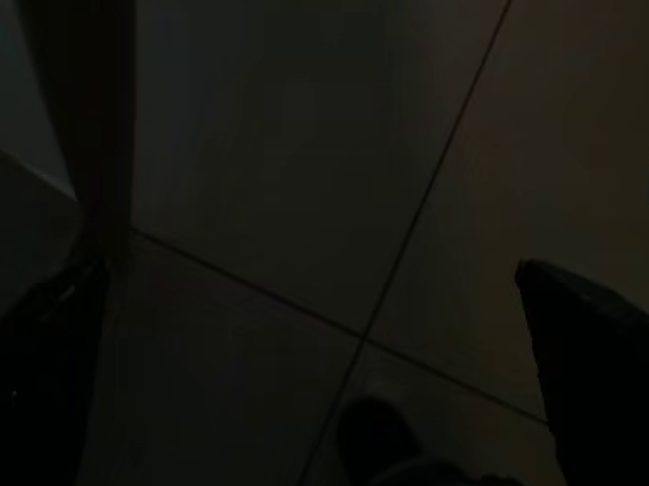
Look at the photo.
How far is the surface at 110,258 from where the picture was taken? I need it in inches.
24.9 in.
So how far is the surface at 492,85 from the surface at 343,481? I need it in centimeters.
42.9 cm.
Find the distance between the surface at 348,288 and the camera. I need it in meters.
0.694 m.
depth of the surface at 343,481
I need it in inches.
26.4 in.
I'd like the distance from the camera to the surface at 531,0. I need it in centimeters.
75.8 cm.
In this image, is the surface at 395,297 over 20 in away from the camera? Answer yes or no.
Yes.
